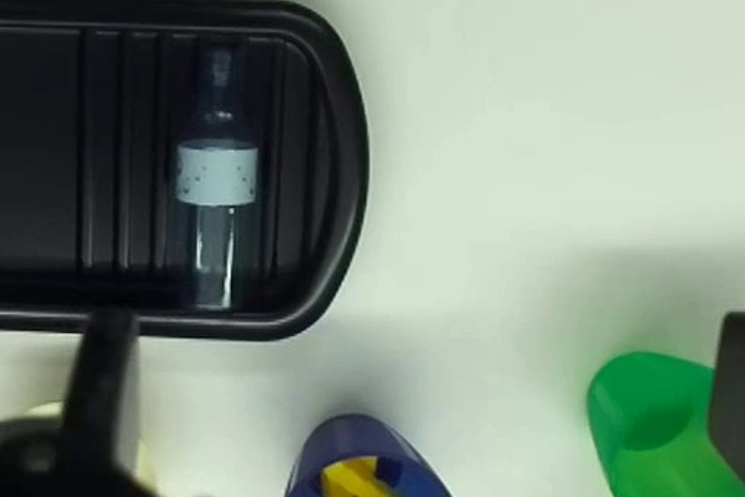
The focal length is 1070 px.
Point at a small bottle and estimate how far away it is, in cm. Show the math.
Position in the image: (214, 186)
Edges: (211, 309), (220, 49)
Size in the image = √((220 − 211)² + (309 − 49)²) = 260 px
Physical size ≈ 11.8 cm
Distance from the camera = focal length × physical size / size in the image = 1070 × 11.8 / 260 = 48.6 cm
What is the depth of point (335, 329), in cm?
52.4
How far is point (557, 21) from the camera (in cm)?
48.6
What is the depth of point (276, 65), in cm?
49.0
